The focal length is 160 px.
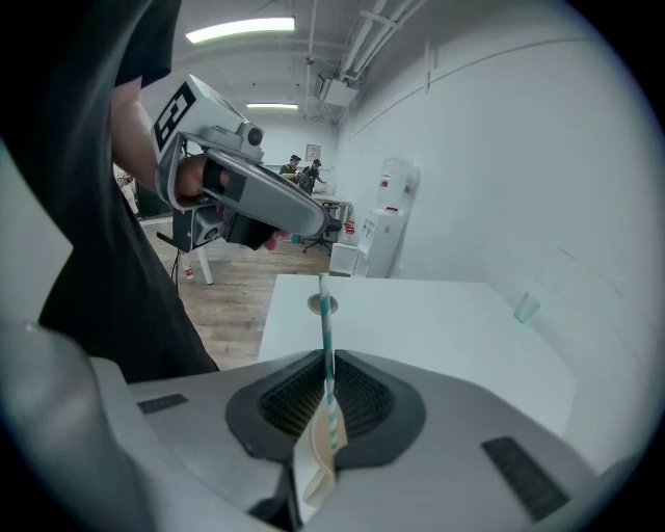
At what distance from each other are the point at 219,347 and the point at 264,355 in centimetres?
106.3

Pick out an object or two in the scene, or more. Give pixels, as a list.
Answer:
- teal-and-white striped straw (325, 322)

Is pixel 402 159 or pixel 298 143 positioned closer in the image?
pixel 402 159

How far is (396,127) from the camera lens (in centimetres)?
129.3

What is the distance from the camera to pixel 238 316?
1.170 meters

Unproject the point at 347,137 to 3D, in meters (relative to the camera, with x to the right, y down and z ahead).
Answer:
(0.349, -2.933, 2.972)

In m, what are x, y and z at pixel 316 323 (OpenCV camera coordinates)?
(-0.031, 0.112, 0.296)

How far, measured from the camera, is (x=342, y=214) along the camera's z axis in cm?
287.7

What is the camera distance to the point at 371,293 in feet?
1.300

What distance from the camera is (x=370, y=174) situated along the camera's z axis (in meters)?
1.973

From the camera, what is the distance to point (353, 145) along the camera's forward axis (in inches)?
102.72

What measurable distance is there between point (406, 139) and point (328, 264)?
1.716 meters

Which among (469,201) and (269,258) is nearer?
(469,201)

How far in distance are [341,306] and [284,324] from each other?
0.428ft

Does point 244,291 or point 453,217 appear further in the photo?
point 244,291

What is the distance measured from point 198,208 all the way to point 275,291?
26.7 centimetres

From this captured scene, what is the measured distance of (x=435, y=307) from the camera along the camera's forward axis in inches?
15.10

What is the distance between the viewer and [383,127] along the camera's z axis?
1.526 m
